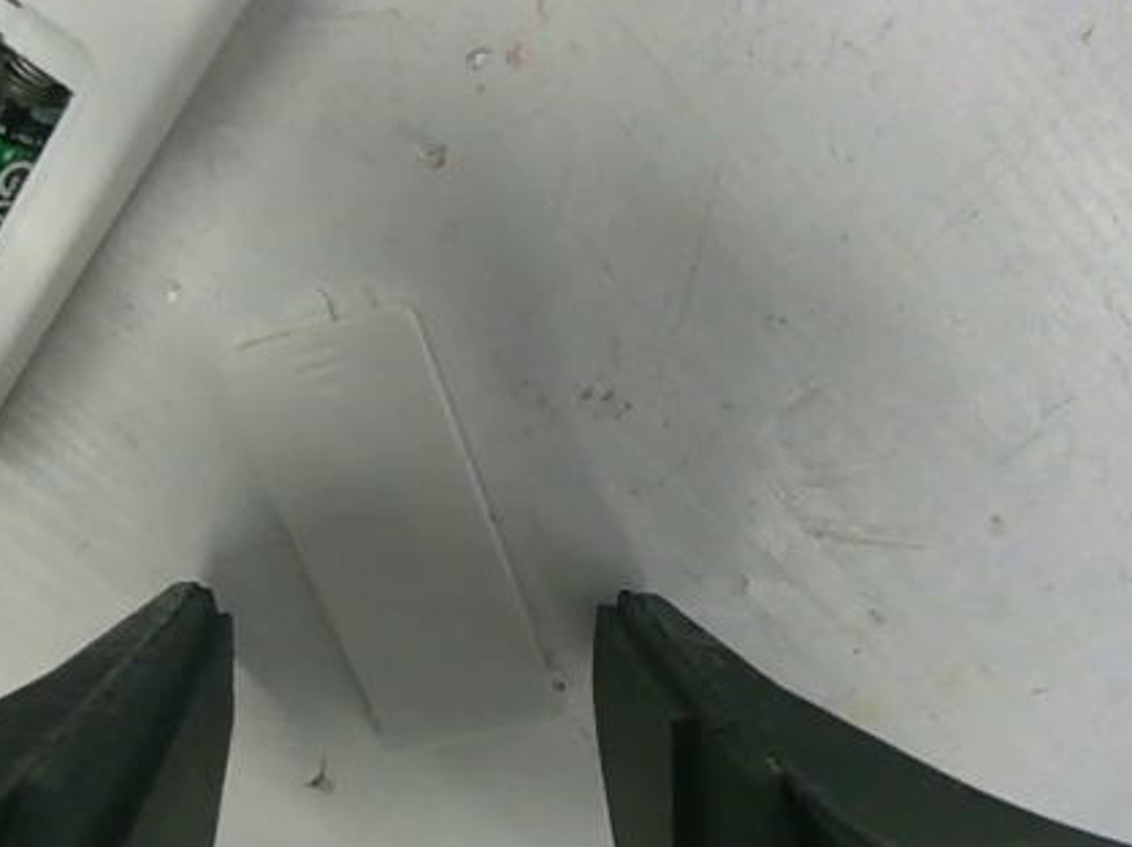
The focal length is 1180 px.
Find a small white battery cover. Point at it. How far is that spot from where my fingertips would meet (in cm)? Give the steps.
Where the fingertips would meet: pixel (409, 608), depth ≈ 14.9 cm
Small white battery cover: pixel (391, 520), depth ≈ 14.6 cm
Forward = object depth - fingertip depth = 14.6 - 14.9 = -0.3 cm
Right of the fingertips ≈ -0.2 cm
Down from the fingertips ≈ -1.1 cm
Distance = √(forward² + right² + down²) = √((-0.3)² + (-0.2)² + (-1.1)²) = 1.2 cm
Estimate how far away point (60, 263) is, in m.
0.113
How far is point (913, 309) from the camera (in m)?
0.128
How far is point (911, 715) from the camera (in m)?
0.155
